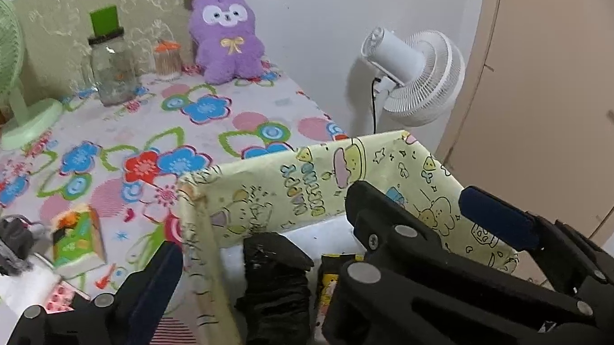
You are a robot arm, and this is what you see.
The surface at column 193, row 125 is 0 mm above the work surface.
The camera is 222 mm above the work surface.
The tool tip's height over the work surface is 108 mm.
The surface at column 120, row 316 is 147 mm above the work surface.
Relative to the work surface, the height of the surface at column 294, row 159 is 96 mm.
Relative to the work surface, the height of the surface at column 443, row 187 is 89 mm.
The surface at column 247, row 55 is 49 mm above the work surface.
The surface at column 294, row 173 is 85 mm above the work surface.
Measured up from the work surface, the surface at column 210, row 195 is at 82 mm.
